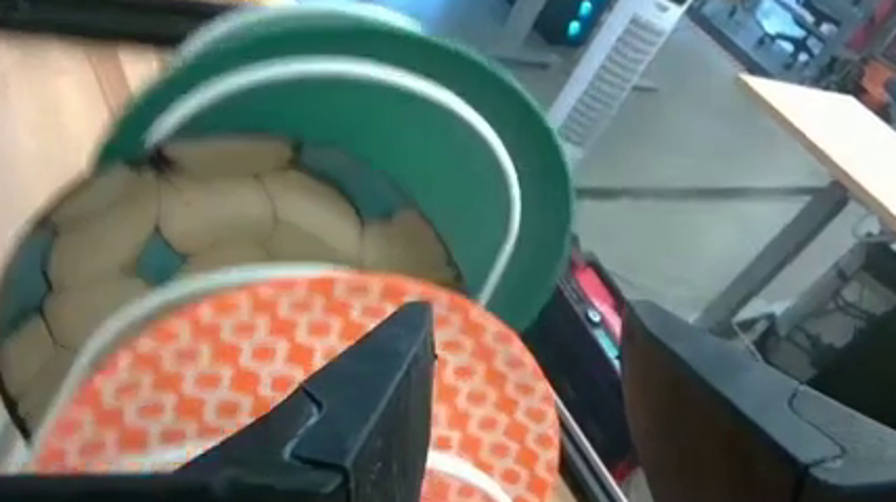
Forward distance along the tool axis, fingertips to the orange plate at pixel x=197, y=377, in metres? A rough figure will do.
0.09

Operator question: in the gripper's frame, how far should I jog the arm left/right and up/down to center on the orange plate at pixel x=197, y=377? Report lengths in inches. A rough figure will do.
4 left, then 3 down

